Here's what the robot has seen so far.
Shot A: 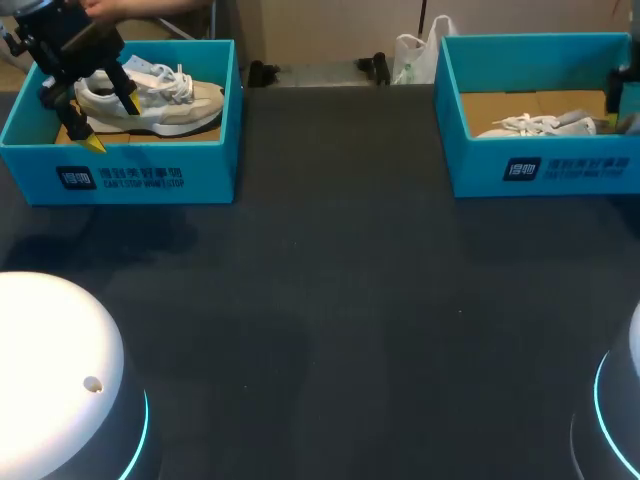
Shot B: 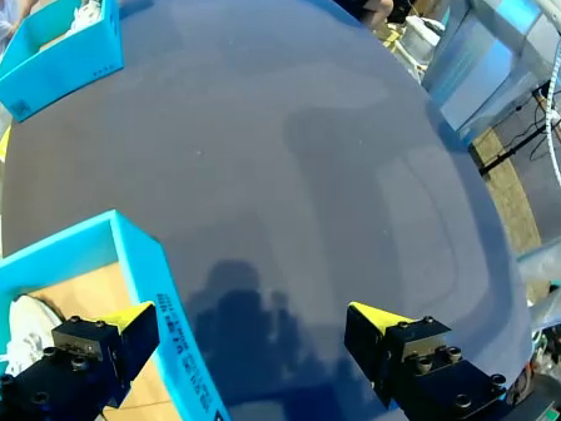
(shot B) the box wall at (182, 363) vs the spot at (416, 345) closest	the spot at (416, 345)
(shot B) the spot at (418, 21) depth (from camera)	130 cm
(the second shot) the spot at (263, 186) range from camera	39 cm
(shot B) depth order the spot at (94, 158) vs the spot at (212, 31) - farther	the spot at (212, 31)
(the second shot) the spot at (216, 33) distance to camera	51 cm
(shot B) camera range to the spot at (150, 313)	10 cm
